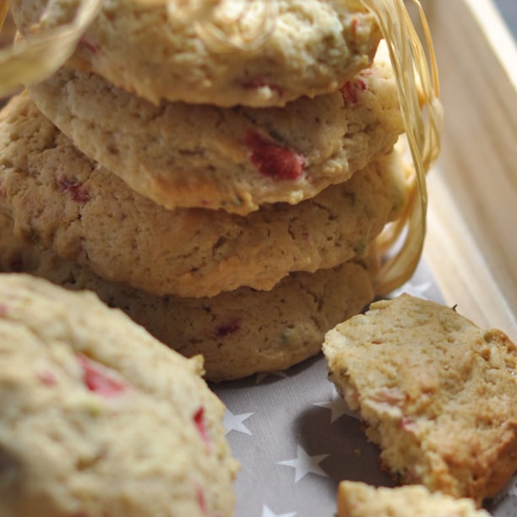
What's the range from the camera to the cookie seen at (228,138)?
(A) 570 mm
(B) 378 mm

(B) 378 mm

How long is the cookie seen at (228,138) please?
(A) 73 mm
(B) 45 mm

(A) 73 mm

